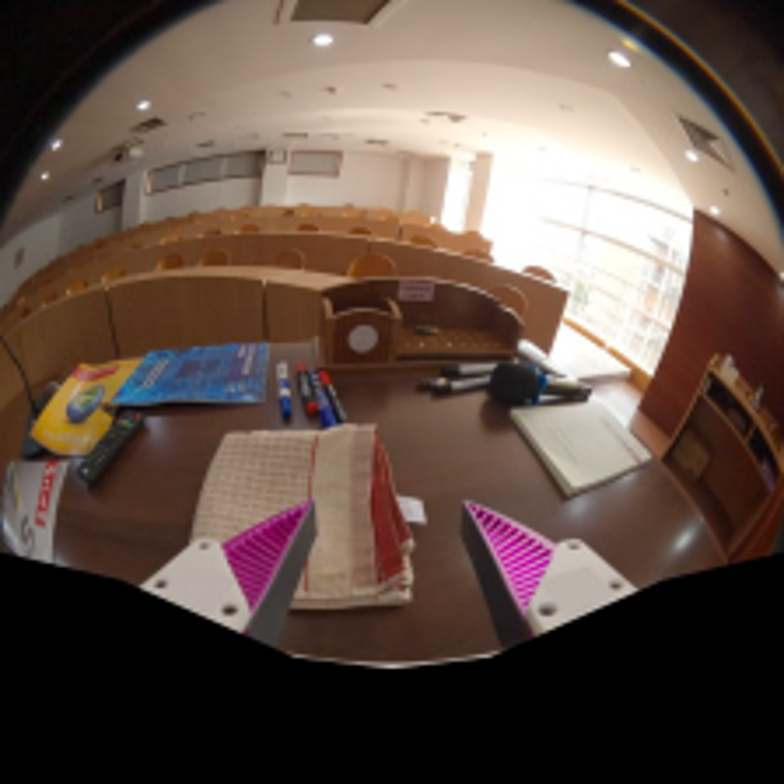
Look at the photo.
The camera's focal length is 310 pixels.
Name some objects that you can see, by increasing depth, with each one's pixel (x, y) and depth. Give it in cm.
- folded beige red cloth: [362, 537], 24.9 cm
- marker pen: [327, 414], 40.2 cm
- white notebook: [582, 446], 41.6 cm
- marker pen: [306, 393], 43.0 cm
- blue booklet: [183, 376], 43.7 cm
- black microphone: [512, 383], 49.0 cm
- wooden desk organizer: [362, 320], 49.1 cm
- wooden chair: [516, 302], 188.5 cm
- wooden chair: [292, 257], 220.8 cm
- wooden chair: [173, 260], 223.0 cm
- wooden chair: [218, 257], 227.2 cm
- wooden chair: [365, 267], 238.6 cm

